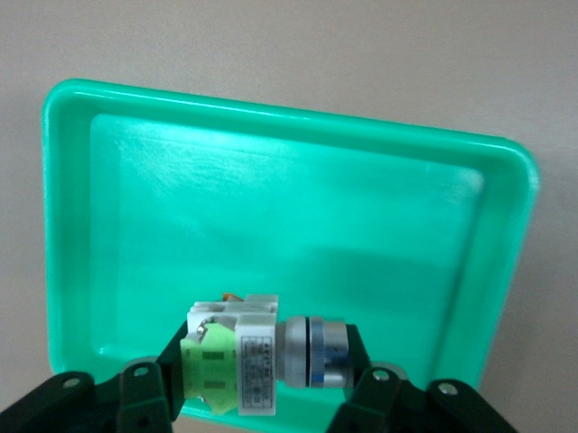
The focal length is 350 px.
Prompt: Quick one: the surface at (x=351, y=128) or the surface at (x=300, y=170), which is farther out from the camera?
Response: surface at (x=300, y=170)

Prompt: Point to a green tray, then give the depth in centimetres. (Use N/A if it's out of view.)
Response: (x=298, y=208), 26.0 cm

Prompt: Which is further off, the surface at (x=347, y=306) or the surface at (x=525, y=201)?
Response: surface at (x=347, y=306)

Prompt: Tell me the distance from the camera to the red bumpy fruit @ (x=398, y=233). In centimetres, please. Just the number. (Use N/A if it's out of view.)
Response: N/A

